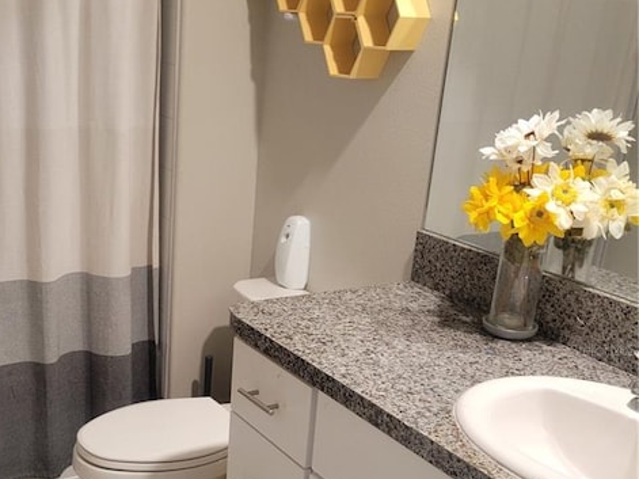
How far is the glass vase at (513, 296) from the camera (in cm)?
163.5
